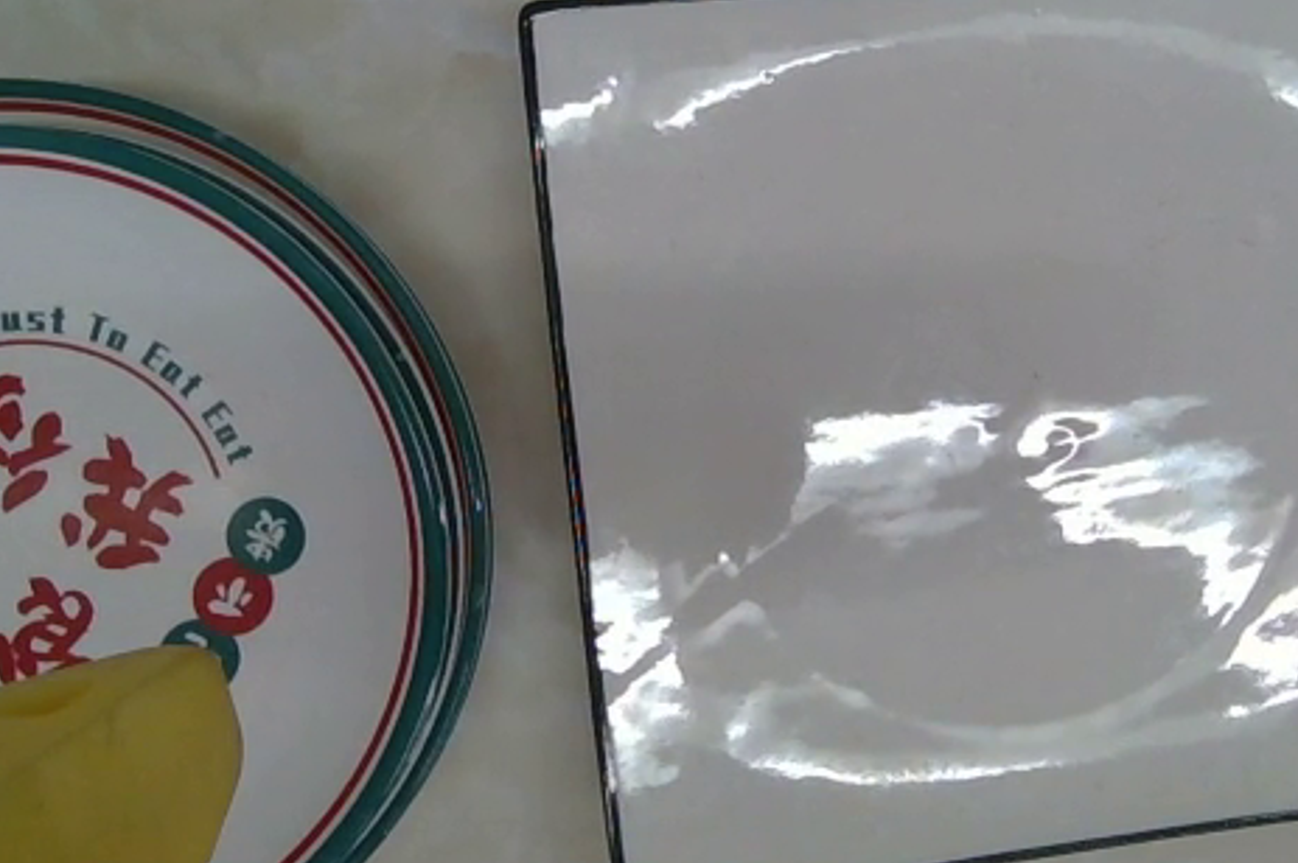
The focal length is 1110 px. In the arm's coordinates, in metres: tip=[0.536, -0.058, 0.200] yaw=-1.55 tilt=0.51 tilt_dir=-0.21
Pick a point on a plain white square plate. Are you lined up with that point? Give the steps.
Plain white square plate: at (991, 413)
Where the gripper would land: (691, 475)
Offset right in the image ≈ 0.075 m
Offset up in the image ≈ 0.015 m
Image right, in the arm's axes = (cos(yaw), sin(yaw)) = (cos(-1.55), sin(-1.55)) = (0.021, -1.000)
Image up, in the arm's axes = (-sin(yaw), cos(yaw)) = (1.000, 0.021)
Move = offset right * image right + offset up * image up = 0.075 * (0.021, -1.000) + 0.015 * (1.000, 0.021) = (0.017, -0.075) m
Goal = tip + move = (0.536, -0.058) + (0.017, -0.075) = (0.553, -0.133) m
Length of the move = sqrt(0.017^2 + (-0.075)^2) = 0.077 m
Lined up (within 0.02 m)? 0.077 >= 0.02, so no
